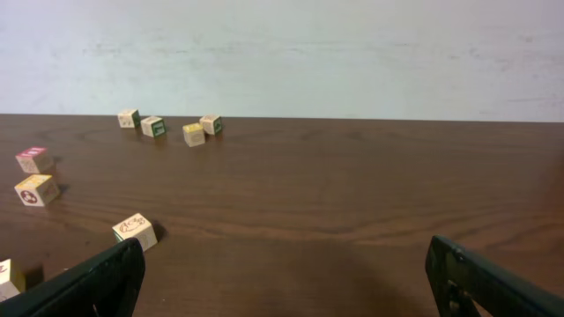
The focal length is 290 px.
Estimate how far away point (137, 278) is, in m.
0.093
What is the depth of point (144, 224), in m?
0.306
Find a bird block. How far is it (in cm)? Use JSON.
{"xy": [38, 188], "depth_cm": 36.2}
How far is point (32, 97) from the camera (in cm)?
63.0
